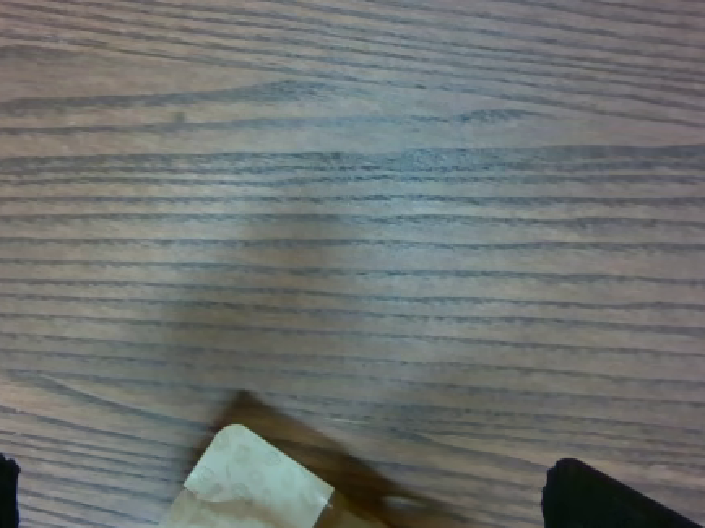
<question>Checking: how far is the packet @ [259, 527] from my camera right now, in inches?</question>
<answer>In camera coordinates, the packet @ [259, 527] has a depth of 6.6 in.</answer>
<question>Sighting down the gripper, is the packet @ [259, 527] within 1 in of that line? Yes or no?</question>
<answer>no</answer>
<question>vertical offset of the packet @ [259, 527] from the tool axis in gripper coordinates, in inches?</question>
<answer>The up/down move of the end effector in its own frame that lines it up with the packet @ [259, 527] is 2.7 in down.</answer>
